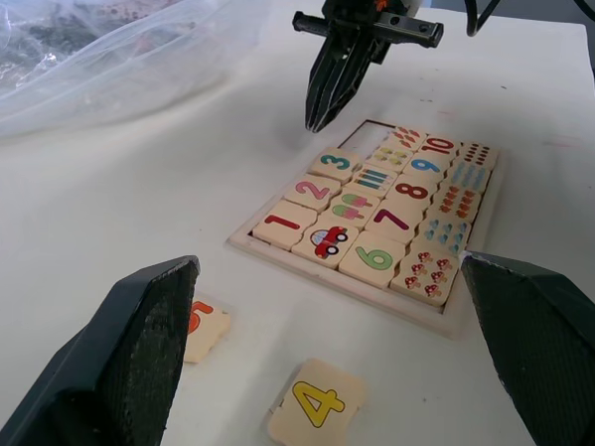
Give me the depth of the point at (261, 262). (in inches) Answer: Approximately 8 in.
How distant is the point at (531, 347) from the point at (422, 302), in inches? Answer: Looks like 5 in.
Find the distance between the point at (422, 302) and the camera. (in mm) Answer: Estimated at 191 mm.
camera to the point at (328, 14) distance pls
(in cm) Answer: It's 26 cm away.
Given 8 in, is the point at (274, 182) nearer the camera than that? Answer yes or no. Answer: No.
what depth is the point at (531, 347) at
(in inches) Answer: It's 3 in away.
